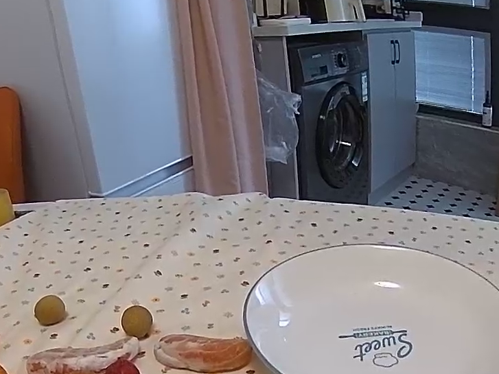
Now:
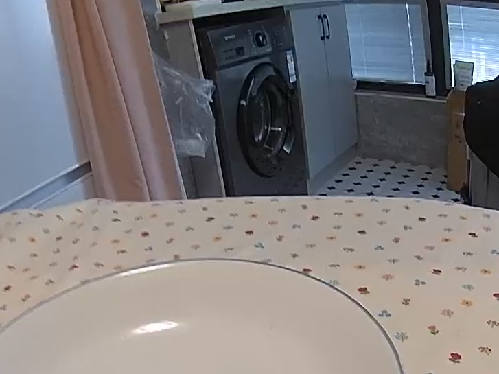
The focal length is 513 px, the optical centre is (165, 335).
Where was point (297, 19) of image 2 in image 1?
[373, 43]
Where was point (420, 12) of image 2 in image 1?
[483, 45]
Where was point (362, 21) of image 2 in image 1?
[429, 49]
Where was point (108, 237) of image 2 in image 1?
[285, 224]
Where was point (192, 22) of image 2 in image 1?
[285, 39]
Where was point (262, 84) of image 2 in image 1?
[339, 102]
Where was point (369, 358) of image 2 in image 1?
[497, 309]
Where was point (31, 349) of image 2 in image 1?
[285, 289]
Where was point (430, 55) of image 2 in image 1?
[489, 87]
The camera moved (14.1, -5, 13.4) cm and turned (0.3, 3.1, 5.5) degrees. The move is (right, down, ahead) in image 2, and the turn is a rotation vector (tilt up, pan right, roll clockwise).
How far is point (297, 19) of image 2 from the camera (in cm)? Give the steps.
Match in image 1: (373, 43)
Lens distortion: too large to triangulate
Depth: about 175.0 cm
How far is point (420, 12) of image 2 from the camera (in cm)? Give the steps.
Match in image 1: (483, 45)
Lens distortion: too large to triangulate
Depth: about 192.6 cm
